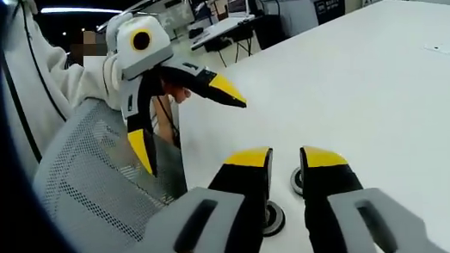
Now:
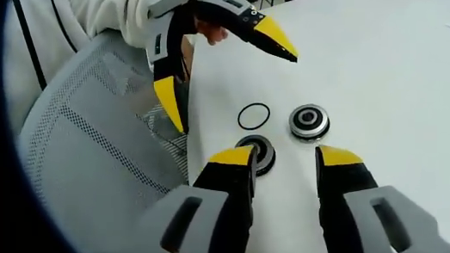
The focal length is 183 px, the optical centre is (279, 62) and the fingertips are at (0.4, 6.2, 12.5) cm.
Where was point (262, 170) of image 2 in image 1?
[272, 232]
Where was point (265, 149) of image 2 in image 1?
[274, 213]
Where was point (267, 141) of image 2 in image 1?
[276, 206]
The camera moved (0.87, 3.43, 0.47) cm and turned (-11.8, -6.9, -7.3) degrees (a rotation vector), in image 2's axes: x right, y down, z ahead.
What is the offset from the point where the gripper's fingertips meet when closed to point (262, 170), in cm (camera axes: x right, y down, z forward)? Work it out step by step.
In image 1: (272, 232)
Lens distortion: too large to triangulate
Estimated depth ≈ 15.1 cm
Right of the camera ≈ -1.6 cm
Down from the camera ≈ 10.2 cm
Offset = (right, down, depth) − fingertips = (-1.6, 10.2, 15.1) − (0.4, 6.2, 12.5) = (-2.0, 4.0, 2.6) cm
Between the fingers? no
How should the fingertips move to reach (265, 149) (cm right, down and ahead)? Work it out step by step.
In image 1: (274, 213)
Lens distortion: too large to triangulate
Estimated depth ≈ 16.3 cm
Right of the camera ≈ -1.4 cm
Down from the camera ≈ 8.4 cm
Offset = (right, down, depth) − fingertips = (-1.4, 8.4, 16.3) − (0.4, 6.2, 12.5) = (-1.8, 2.2, 3.8) cm
Between the fingers? no
